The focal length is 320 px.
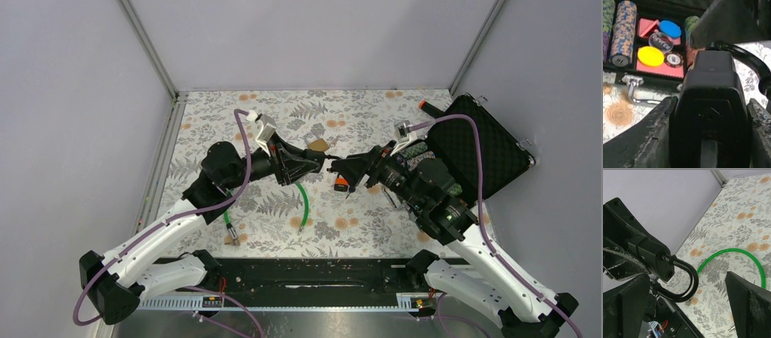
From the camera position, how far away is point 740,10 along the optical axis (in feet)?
0.776

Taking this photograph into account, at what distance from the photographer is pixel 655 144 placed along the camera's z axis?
0.308 ft

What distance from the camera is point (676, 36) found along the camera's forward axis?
2.236 feet

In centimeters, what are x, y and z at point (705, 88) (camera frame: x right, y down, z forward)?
(0.7, 0.2, 11.2)

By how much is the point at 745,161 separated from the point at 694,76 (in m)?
0.036

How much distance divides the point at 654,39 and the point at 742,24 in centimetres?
42.3

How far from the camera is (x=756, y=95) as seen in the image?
670 mm

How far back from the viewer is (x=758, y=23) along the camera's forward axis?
0.814ft

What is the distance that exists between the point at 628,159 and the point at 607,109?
0.479 m

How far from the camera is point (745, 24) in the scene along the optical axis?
0.242 meters

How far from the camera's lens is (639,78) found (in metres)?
0.558

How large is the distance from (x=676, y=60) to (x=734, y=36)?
0.392 m

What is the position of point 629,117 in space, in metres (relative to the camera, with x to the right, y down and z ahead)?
(-0.094, 0.055, 0.551)

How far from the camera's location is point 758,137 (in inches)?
4.01

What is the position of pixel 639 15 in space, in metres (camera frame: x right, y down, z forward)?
(-0.099, -0.146, 0.688)

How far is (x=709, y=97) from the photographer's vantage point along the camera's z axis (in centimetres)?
11.2
